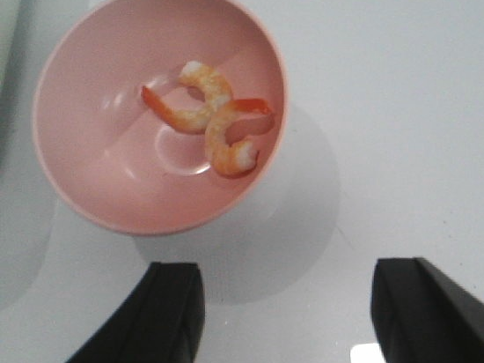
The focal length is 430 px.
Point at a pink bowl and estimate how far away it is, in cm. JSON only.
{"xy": [137, 176], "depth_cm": 26.3}
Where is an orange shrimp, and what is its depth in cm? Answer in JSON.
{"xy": [231, 160], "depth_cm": 24.2}
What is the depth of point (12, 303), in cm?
26.1
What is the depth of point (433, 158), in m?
0.263
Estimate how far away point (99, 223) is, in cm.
21.1
